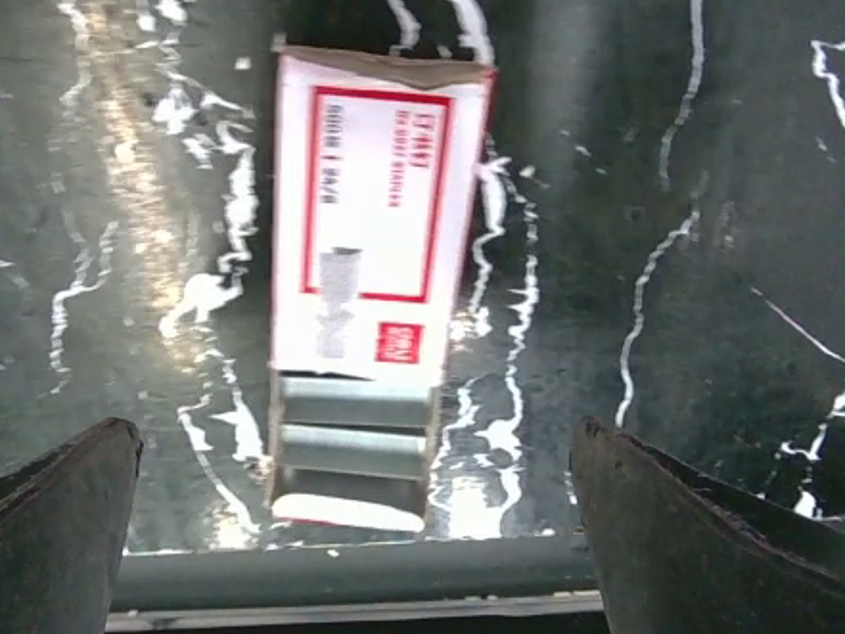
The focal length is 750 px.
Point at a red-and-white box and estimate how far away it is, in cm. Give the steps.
Position in the image: (382, 133)
Endpoints: (358, 375), (387, 59)
Apparent span = √((387 - 358)² + (375 - 59)²) = 317 px
True span ≈ 6.7 cm
Depth = focal length · true span / apparent span = 750 · 6.7 / 317 = 15.9 cm
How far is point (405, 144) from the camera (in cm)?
14.6
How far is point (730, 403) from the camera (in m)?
0.183
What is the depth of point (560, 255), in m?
0.167
